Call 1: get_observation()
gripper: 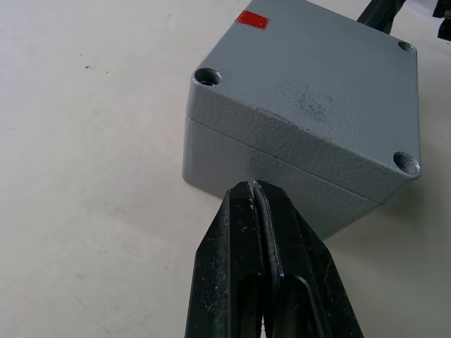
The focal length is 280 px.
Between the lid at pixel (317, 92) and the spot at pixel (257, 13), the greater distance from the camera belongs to the spot at pixel (257, 13).
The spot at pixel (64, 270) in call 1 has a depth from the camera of 4 inches.
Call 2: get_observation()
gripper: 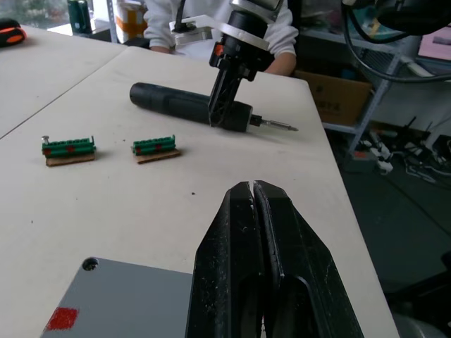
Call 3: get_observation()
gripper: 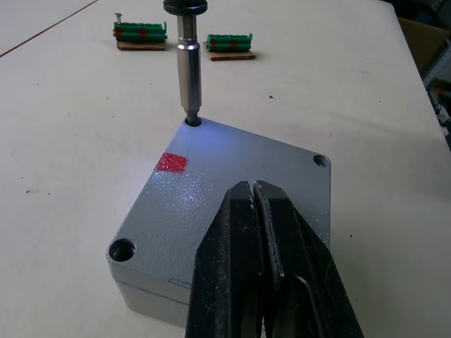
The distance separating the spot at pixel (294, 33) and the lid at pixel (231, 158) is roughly 11 inches.
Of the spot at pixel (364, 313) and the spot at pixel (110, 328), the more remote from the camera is the spot at pixel (364, 313).
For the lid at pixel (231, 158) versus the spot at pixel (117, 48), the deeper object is the spot at pixel (117, 48).
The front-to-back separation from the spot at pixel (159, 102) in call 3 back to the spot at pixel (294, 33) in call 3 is 5 inches.
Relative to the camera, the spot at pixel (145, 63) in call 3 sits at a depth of 10 inches.
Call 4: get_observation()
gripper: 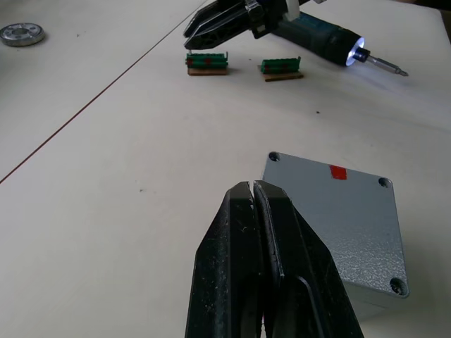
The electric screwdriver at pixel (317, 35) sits 13 inches from the camera.
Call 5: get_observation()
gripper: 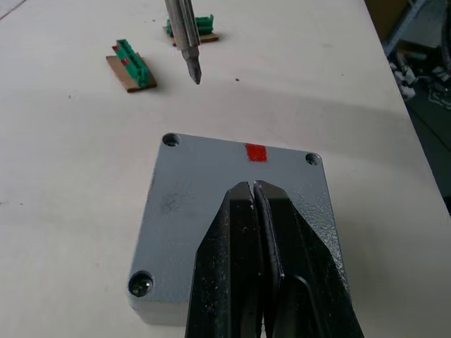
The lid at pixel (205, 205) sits 4 inches from the camera.
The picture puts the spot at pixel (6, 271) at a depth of 5 inches.
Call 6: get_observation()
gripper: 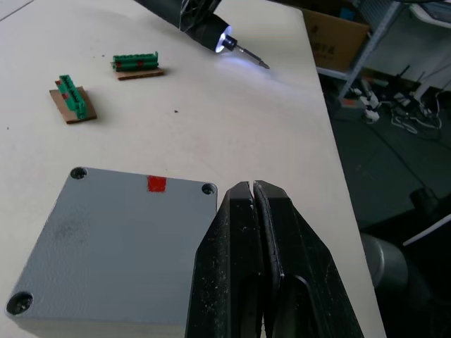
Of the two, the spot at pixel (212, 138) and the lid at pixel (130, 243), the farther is the spot at pixel (212, 138).
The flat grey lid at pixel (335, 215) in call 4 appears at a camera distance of 6 inches.
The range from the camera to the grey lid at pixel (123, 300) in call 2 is 5 inches.
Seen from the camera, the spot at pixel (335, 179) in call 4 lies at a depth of 6 inches.
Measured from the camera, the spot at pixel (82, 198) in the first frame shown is 4 inches away.
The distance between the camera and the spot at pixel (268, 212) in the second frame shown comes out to 3 inches.
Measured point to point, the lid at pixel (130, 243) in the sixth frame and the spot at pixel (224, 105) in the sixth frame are 8 inches apart.
